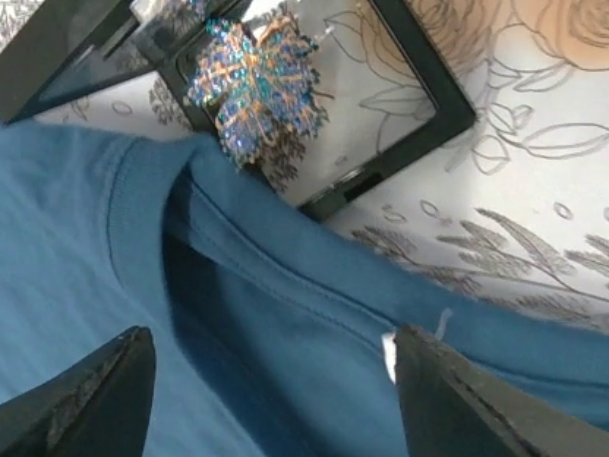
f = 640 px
The depth of the point at (x=44, y=405) is 9.3 cm.
When the point at (x=261, y=279) and the point at (x=111, y=391) are compared by camera distance, the farther is the point at (x=261, y=279).
The camera depth at the point at (x=261, y=424) is 19.9 cm.
